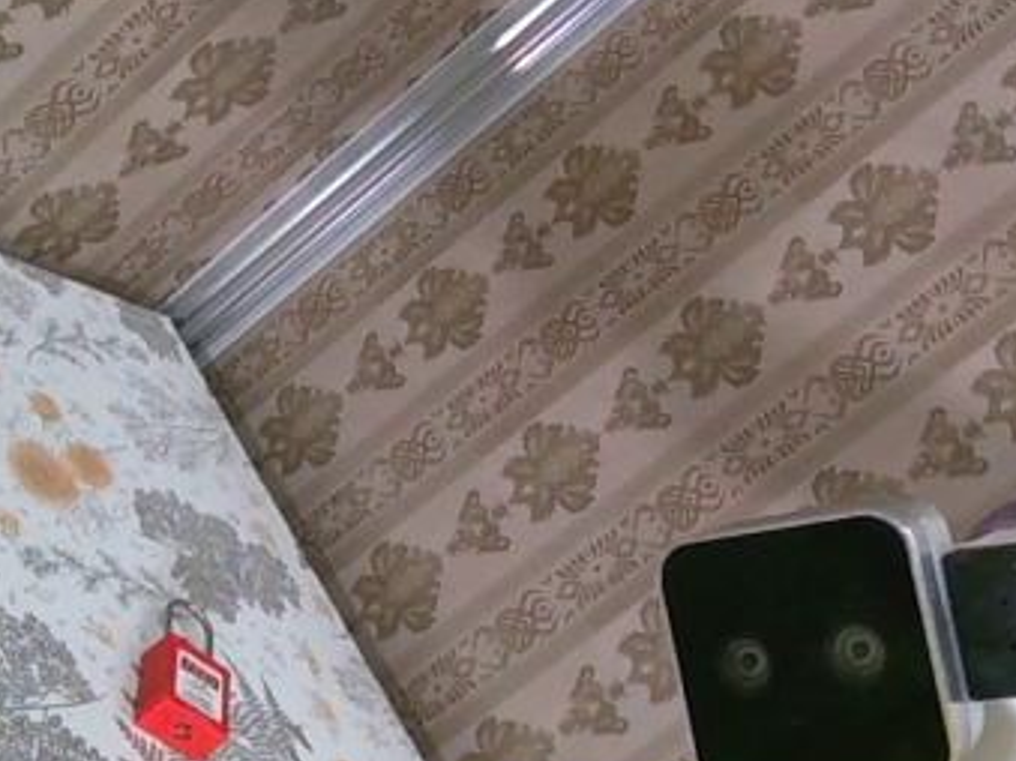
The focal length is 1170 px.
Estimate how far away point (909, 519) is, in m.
0.172
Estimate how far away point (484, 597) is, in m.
0.774
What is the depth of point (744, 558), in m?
0.181
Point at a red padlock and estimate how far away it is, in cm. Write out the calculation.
Location: (181, 675)
Edge pixels: (143, 673), (229, 685)
Size in pixels = sqrt((229 - 143)^2 + (685 - 673)^2) = 87 px
Real size: about 4.0 cm
Distance from the camera = focal length * real size / size in pixels = 1170 * 4.0 / 87 = 53.8 cm
